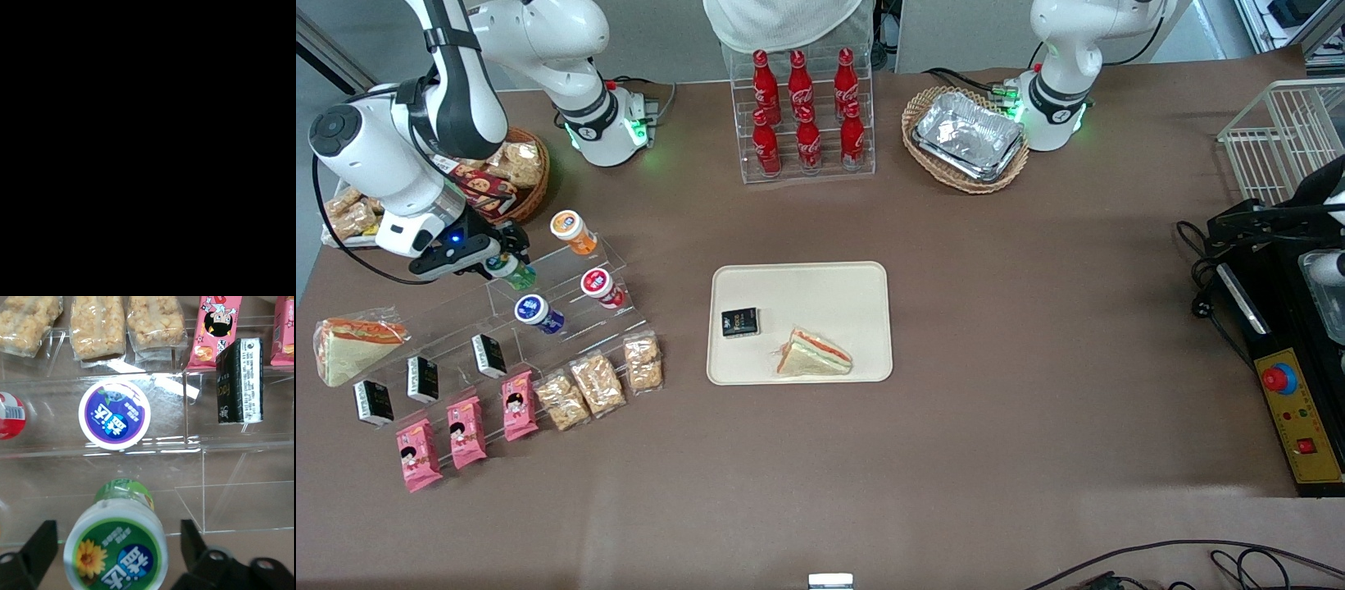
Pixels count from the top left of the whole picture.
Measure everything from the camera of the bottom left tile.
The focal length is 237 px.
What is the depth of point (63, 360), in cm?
33.9
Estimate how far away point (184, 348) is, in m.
0.296
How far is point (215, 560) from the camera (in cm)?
9.5
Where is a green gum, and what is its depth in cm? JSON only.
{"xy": [116, 551], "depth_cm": 12.0}
